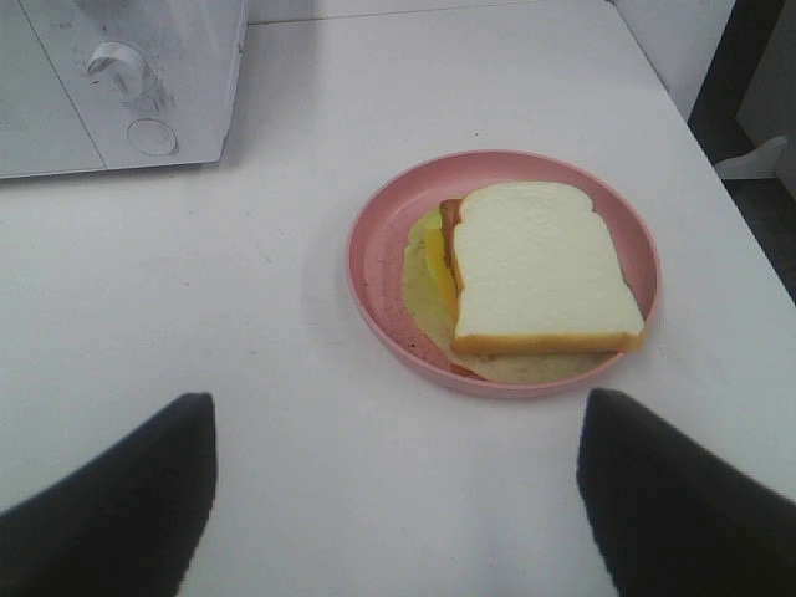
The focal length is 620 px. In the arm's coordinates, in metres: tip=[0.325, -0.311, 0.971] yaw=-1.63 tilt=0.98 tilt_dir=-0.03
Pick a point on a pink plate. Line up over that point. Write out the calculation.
Pink plate: pixel (374, 275)
Going straight down, the gripper lands: below the picture
Gap right in the picture ≈ -0.021 m
Gap up in the picture ≈ 0.214 m
Picture right, in the arm's axes = (cos(yaw), sin(yaw)) = (cos(-1.63), sin(-1.63)) = (-0.059, -0.998)
Picture up, in the arm's axes = (-sin(yaw), cos(yaw)) = (0.998, -0.059)
Move = gap right × picture right + gap up × picture up = -0.021 × (-0.059, -0.998) + 0.214 × (0.998, -0.059) = (0.215, 0.008) m
New position = tip + move = (0.325, -0.311) + (0.215, 0.008) = (0.540, -0.303) m
Distance to move = √(0.215² + 0.008²) = 0.215 m
Lined up already (within 0.02 m)? 0.215 ≥ 0.02, so no
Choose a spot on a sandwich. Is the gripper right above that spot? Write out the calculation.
Sandwich: pixel (535, 266)
Going straight down, the gripper lands: below the picture
Gap right in the picture ≈ 0.082 m
Gap up in the picture ≈ 0.183 m
Picture right, in the arm's axes = (cos(yaw), sin(yaw)) = (cos(-1.63), sin(-1.63)) = (-0.059, -0.998)
Picture up, in the arm's axes = (-sin(yaw), cos(yaw)) = (0.998, -0.059)
Move = gap right × picture right + gap up × picture up = 0.082 × (-0.059, -0.998) + 0.183 × (0.998, -0.059) = (0.178, -0.093) m
New position = tip + move = (0.325, -0.311) + (0.178, -0.093) = (0.503, -0.404) m
Distance to move = √(0.178² + (-0.093)²) = 0.201 m
Lined up (within 0.02 m)? 0.201 ≥ 0.02, so no
